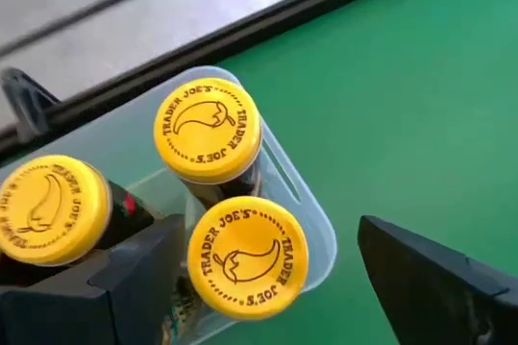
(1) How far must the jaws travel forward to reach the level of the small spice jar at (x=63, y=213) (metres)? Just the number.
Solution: 0.021
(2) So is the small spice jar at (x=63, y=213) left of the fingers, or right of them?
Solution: left
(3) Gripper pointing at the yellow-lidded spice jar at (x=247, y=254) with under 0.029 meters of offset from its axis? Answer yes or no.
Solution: Yes.
